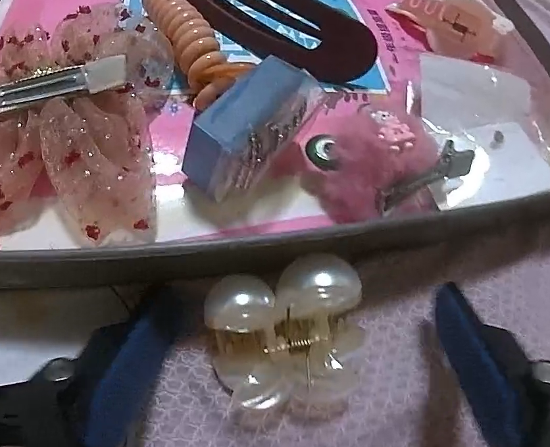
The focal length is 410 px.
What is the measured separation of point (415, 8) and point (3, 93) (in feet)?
0.660

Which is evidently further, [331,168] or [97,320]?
[331,168]

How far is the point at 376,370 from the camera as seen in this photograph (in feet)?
0.379

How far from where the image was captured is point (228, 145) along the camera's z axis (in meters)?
0.109

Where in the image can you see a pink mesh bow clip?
[64,137]

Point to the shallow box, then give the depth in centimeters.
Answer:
[196,259], 9.6 centimeters

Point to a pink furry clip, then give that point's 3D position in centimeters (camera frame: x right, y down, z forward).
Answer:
[368,164], at (2.9, -1.8, 12.1)

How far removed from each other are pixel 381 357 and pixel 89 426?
0.284 feet

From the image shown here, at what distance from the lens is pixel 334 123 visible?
0.160m

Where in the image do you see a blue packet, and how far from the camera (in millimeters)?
[249,124], 112 millimeters

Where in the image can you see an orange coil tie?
(189, 32)

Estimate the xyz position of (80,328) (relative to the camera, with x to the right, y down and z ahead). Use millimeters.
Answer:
(-56, 31, 104)

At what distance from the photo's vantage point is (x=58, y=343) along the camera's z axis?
0.331ft

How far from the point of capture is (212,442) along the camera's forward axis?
3.93 inches

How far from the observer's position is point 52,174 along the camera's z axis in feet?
0.360

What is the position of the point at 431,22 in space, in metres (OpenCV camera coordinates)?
(0.084, -0.107, 0.187)

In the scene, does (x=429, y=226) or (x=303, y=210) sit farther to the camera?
(x=303, y=210)

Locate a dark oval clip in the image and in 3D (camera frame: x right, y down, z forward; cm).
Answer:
(268, 16), at (-0.4, -9.0, 16.1)

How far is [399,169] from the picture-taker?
11.7 cm

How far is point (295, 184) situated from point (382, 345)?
6.3 cm

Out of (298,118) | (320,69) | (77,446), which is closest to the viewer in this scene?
(77,446)

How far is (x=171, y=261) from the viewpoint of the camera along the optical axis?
9.5 cm

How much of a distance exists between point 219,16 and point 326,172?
3.58 inches
